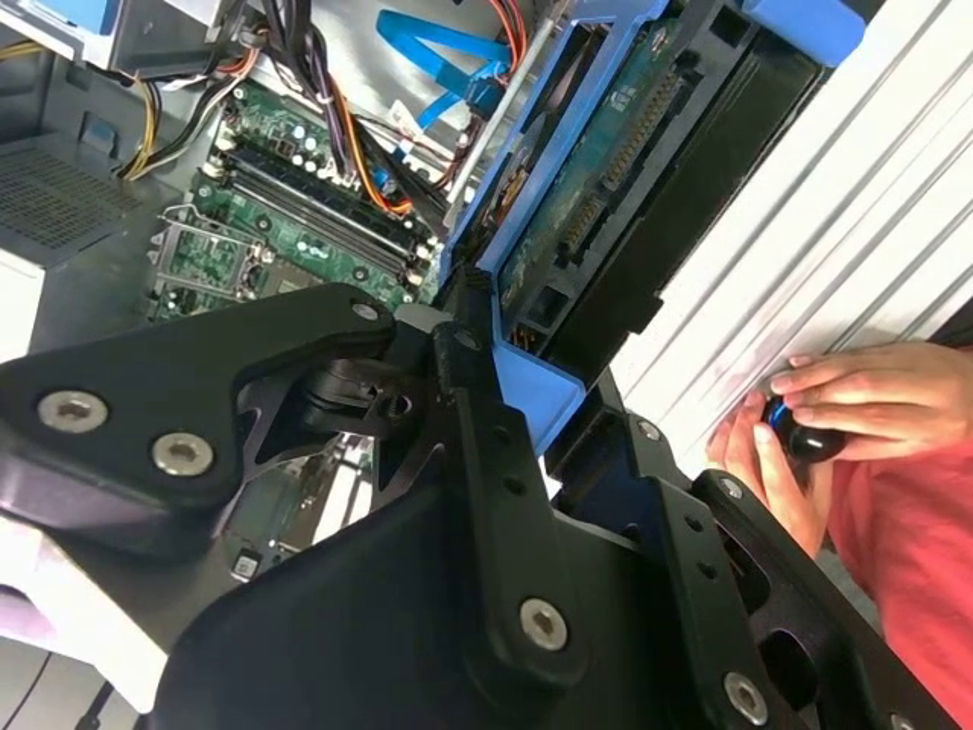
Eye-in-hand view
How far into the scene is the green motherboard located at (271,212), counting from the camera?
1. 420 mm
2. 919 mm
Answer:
1. 420 mm
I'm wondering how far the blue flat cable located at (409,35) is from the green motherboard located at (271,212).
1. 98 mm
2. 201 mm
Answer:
2. 201 mm
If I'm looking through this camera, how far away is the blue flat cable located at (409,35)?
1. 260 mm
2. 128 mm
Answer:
1. 260 mm
